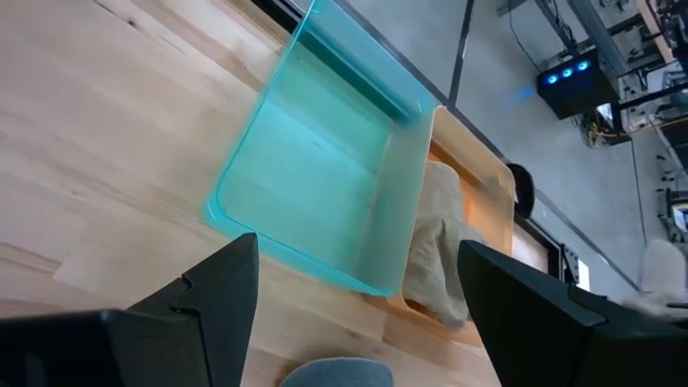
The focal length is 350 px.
Prompt: If you stretched a string from point column 396, row 43 straight to point column 190, row 197, how long would it be? A rough figure will do.
Response: 2009 mm

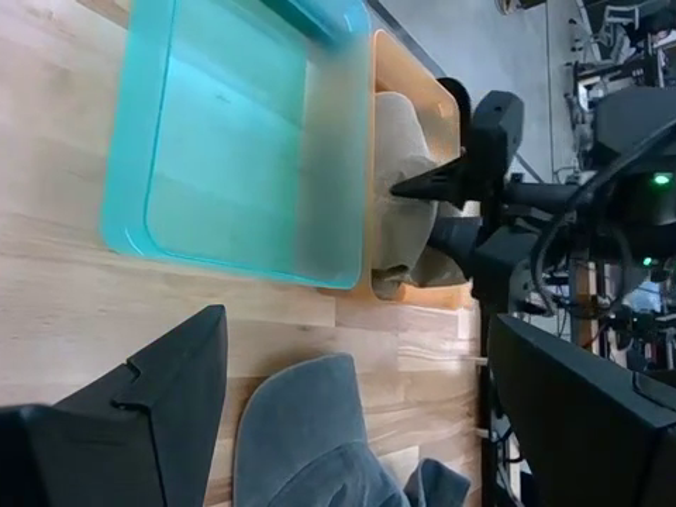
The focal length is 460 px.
Prompt: If you stretched a string from point column 516, row 465 straight to point column 183, row 442, how long would it be? A rough figure will do.
Response: 785 mm

